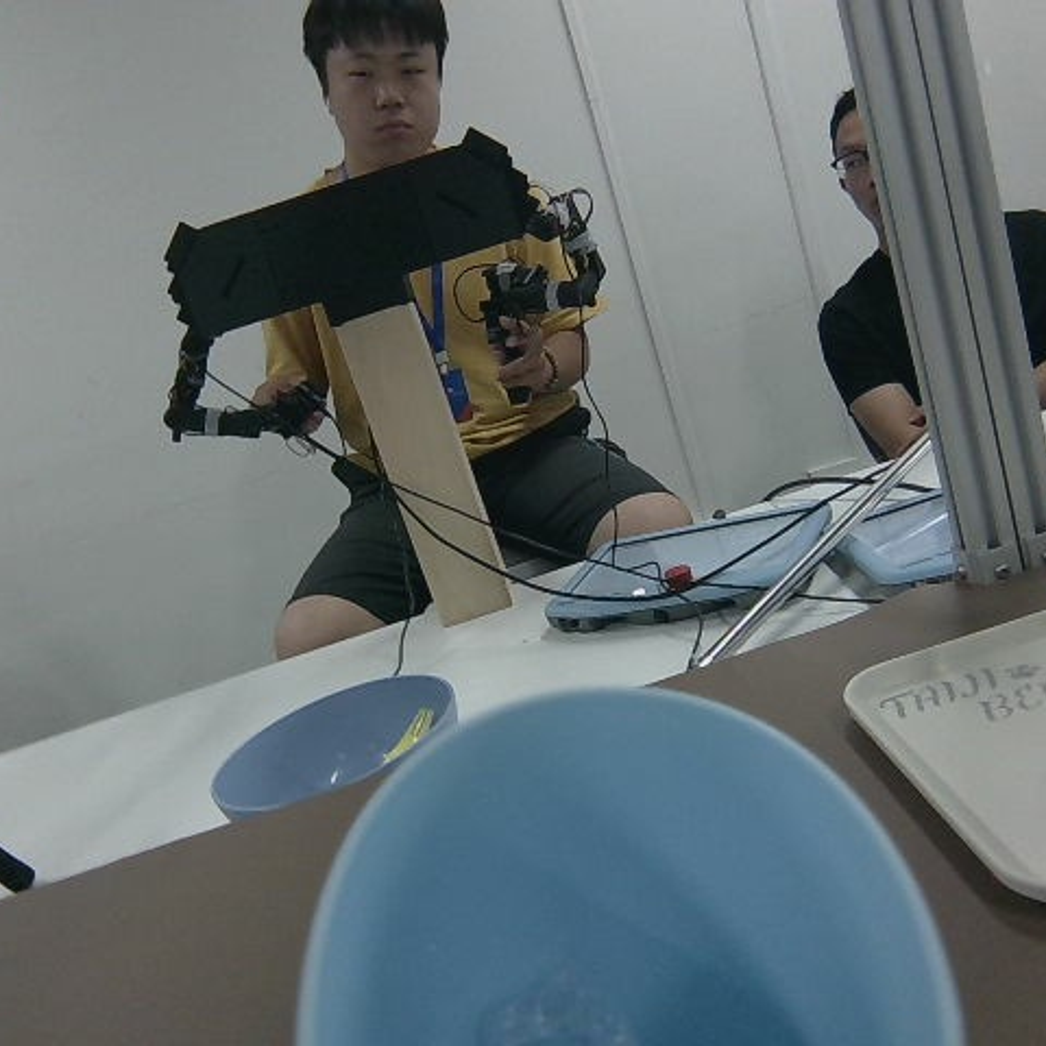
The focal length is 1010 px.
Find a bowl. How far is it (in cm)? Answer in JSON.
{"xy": [362, 728], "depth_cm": 85.7}
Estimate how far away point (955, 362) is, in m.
0.618
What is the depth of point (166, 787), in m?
1.061
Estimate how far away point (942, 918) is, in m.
0.393
